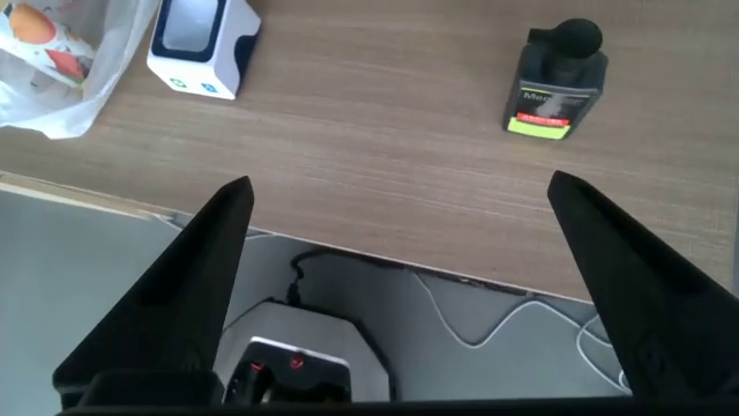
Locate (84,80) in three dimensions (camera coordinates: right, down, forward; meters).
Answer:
(-0.375, -0.164, 0.494)

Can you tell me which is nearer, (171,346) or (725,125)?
(171,346)

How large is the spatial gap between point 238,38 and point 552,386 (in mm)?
1070

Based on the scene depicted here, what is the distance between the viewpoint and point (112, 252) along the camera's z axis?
1304 mm

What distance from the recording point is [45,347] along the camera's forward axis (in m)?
1.278

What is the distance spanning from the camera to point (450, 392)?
39.82 inches

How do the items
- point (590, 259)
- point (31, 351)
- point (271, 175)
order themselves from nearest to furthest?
1. point (590, 259)
2. point (271, 175)
3. point (31, 351)

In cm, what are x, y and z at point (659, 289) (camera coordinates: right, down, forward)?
(6.0, 1.8, 7.7)

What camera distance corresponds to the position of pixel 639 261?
84mm

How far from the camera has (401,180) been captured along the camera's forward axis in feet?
1.272

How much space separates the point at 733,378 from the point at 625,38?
421mm

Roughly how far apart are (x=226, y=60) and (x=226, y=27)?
35 millimetres

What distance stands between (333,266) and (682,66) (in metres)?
0.935

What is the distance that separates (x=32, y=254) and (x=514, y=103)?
1746 millimetres

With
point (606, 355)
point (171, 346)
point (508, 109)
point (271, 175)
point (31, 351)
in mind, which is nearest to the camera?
point (171, 346)

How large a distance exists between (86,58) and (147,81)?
0.287ft

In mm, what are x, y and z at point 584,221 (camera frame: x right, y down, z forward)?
(61, 5, 105)

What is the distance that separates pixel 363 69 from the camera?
428 millimetres

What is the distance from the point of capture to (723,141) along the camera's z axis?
0.338m

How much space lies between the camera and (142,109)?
1.553ft

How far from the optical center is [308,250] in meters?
1.157

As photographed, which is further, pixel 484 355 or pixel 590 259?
pixel 484 355

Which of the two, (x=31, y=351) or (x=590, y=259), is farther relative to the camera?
(x=31, y=351)
